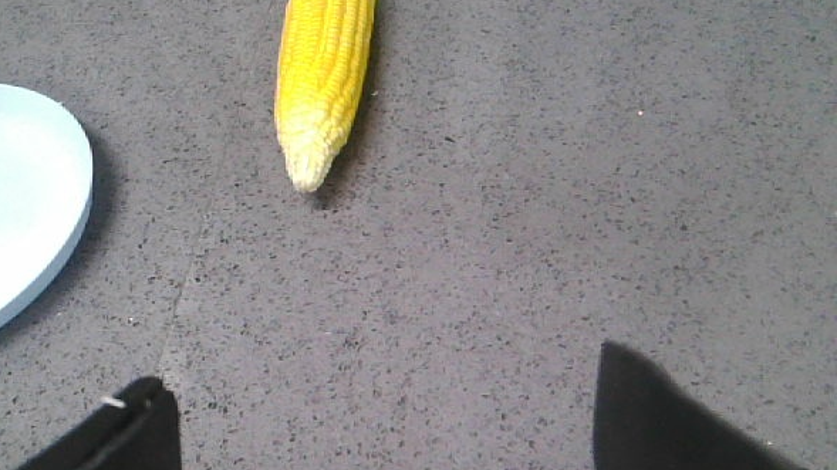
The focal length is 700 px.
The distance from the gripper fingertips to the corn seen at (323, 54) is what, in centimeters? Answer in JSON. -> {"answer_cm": 28}
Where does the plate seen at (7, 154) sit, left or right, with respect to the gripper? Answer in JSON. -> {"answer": "left"}
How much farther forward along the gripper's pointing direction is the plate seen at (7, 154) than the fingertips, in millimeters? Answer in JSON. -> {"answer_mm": 280}
